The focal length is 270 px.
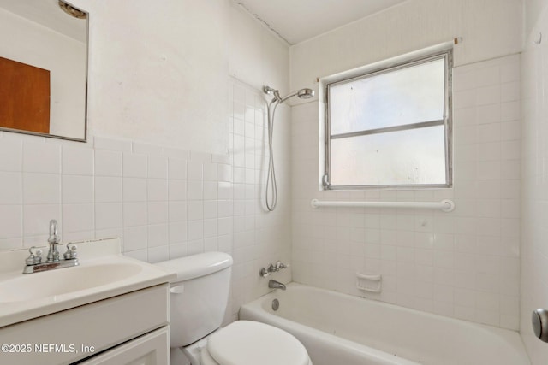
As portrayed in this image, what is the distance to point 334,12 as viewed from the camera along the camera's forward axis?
1896mm

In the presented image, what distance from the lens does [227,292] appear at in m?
1.37

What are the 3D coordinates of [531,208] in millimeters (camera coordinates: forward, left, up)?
(1249, -1191, -123)

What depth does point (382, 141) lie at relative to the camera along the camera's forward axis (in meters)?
1.98

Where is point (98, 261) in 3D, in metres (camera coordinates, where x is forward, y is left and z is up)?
(1.05, 0.68, -0.31)

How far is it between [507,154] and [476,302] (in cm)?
86

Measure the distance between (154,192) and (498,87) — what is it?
6.31ft

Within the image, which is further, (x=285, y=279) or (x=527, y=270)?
(x=285, y=279)

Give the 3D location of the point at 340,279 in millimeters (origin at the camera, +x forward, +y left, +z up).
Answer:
(2031, -499, -735)

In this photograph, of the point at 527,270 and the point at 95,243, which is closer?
the point at 95,243

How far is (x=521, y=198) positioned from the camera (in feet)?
4.69

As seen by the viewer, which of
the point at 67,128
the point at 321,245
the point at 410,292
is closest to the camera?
the point at 67,128

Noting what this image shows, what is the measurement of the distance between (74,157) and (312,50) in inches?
73.8

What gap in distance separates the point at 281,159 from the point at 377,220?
0.86 metres

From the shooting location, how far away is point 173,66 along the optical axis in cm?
140

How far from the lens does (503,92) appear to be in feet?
4.88

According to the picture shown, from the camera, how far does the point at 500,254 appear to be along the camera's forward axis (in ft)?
4.90

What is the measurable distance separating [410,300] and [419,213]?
58 cm

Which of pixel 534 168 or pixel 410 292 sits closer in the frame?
pixel 534 168

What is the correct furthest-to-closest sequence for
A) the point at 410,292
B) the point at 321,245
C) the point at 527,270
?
the point at 321,245 → the point at 410,292 → the point at 527,270

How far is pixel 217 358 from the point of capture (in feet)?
3.51

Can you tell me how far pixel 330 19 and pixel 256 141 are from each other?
1.05 metres

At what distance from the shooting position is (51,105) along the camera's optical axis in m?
1.00
